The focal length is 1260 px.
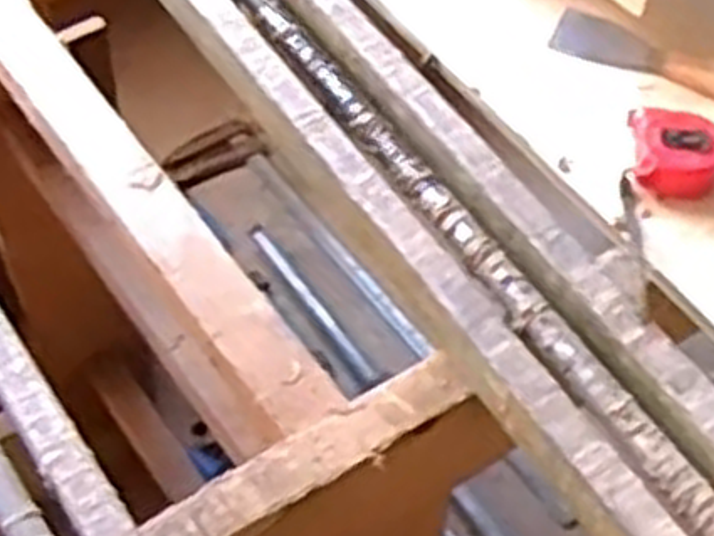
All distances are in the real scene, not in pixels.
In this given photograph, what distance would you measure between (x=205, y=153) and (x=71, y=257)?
598mm

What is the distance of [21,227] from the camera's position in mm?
1451

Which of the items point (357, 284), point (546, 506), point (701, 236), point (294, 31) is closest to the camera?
point (701, 236)

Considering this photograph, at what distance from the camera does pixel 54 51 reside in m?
1.058

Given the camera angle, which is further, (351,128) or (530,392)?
(351,128)

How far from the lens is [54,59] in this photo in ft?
3.458

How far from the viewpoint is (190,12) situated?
3.148 feet

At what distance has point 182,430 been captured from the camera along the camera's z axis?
67.31 inches

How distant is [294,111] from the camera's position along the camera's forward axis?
88.1cm

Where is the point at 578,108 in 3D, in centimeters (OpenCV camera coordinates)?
(16.1, -11.6, 91.1)

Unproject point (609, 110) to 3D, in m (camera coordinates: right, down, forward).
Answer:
(0.182, -0.114, 0.905)

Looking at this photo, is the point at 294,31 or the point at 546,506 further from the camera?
the point at 546,506

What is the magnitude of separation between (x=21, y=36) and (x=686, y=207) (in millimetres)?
573

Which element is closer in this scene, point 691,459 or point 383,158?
point 691,459

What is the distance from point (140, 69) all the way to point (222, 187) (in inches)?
8.93

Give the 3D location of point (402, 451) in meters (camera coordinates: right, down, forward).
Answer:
(0.028, 0.115, 0.782)

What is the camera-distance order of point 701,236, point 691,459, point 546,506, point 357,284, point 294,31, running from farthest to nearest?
point 357,284, point 546,506, point 294,31, point 701,236, point 691,459

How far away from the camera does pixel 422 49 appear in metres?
0.976

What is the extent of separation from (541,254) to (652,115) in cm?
14.6

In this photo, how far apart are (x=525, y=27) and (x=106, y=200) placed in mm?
344

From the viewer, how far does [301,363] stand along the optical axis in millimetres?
814

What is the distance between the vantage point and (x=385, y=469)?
2.552ft

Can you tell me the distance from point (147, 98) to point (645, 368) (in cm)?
140.0
